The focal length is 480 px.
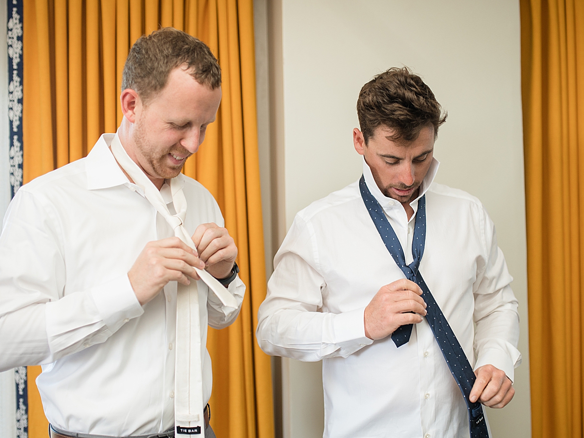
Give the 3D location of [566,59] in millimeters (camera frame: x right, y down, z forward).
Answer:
(1461, -847, 2549)

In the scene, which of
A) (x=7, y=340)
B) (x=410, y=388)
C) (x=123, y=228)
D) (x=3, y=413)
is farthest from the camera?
(x=3, y=413)

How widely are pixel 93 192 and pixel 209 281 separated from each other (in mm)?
403

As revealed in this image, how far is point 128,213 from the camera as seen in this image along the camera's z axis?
130cm

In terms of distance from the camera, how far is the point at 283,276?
1.73m

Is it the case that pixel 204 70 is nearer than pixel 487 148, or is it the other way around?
pixel 204 70

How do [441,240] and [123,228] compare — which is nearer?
[123,228]

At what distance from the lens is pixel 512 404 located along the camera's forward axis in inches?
89.2

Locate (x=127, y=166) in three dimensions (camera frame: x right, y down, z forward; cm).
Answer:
(-45, -14, 129)

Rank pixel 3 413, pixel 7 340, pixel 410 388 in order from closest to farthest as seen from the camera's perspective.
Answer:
1. pixel 7 340
2. pixel 410 388
3. pixel 3 413

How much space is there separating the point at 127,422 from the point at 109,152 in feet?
2.32

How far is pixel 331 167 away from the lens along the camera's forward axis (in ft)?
7.24

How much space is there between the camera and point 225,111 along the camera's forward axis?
2377mm

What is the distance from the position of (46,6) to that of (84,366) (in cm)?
186

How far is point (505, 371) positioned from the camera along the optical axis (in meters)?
1.52

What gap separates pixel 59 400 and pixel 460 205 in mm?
1434

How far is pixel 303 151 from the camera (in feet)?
7.20

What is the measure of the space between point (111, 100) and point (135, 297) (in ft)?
4.89

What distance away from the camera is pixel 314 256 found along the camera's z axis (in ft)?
5.53

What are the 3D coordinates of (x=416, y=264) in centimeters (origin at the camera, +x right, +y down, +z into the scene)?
(41, 15, 156)

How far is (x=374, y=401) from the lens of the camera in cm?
156

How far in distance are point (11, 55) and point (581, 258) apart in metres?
3.01

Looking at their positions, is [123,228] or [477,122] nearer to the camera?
[123,228]
